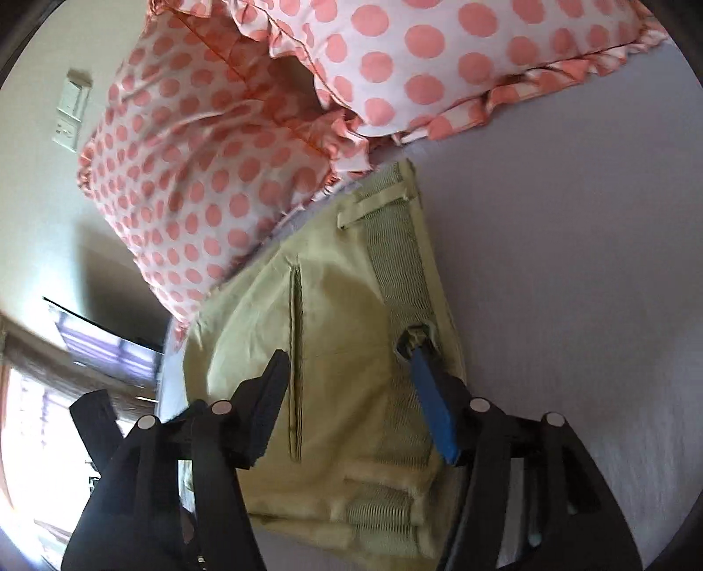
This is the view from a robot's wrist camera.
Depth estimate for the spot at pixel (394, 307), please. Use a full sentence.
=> The spot at pixel (394, 307) is at a depth of 13.0 cm.
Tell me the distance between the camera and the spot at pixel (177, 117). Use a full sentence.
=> In camera coordinates, the spot at pixel (177, 117) has a depth of 24.4 cm.
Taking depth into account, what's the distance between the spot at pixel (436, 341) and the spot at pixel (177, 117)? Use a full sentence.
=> Taking depth into account, the spot at pixel (436, 341) and the spot at pixel (177, 117) are 38.0 cm apart.
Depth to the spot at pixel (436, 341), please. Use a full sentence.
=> Seen from the camera, the spot at pixel (436, 341) lies at a depth of 11.1 cm.
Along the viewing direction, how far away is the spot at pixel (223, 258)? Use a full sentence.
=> From the look of it, the spot at pixel (223, 258) is 32.3 cm from the camera.
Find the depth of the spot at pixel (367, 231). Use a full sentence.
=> Measured from the camera, the spot at pixel (367, 231) is 15.3 cm away.
